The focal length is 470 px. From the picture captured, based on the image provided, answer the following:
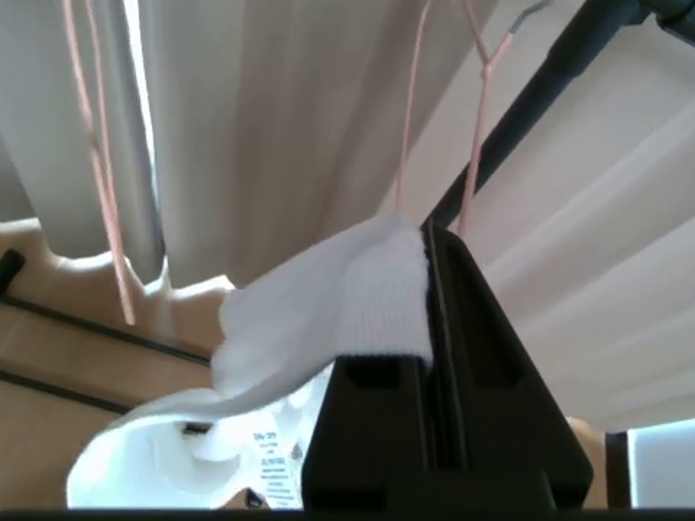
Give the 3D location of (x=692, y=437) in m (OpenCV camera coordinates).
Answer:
(0.780, 0.401, 0.991)

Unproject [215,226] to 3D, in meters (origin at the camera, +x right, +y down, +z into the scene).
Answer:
(-0.281, -0.073, 1.026)

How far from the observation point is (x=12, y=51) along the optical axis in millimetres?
668

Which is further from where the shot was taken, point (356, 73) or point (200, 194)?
point (200, 194)

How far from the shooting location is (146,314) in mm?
1165

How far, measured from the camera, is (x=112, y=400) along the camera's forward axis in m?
1.06

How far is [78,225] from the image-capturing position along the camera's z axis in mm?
1087

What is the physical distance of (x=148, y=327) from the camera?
115.3cm

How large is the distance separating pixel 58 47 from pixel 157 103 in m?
0.13

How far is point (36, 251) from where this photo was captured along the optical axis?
3.792 feet

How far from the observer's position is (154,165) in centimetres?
88.1

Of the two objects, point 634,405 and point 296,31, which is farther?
point 634,405

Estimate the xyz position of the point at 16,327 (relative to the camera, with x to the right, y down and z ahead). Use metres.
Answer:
(-0.722, 0.148, 1.069)

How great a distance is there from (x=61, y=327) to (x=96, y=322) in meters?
0.07

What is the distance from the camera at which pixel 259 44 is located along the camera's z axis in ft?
1.92

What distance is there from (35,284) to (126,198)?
1.230ft

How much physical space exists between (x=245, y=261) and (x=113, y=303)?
334mm

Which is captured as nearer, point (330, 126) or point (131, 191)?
point (330, 126)

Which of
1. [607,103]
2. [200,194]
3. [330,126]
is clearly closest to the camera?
[607,103]

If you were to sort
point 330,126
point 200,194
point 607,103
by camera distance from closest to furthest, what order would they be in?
point 607,103
point 330,126
point 200,194

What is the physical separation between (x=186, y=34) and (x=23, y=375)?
84.1 cm

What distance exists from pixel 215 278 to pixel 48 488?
0.56 m

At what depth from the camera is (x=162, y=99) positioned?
2.336 ft
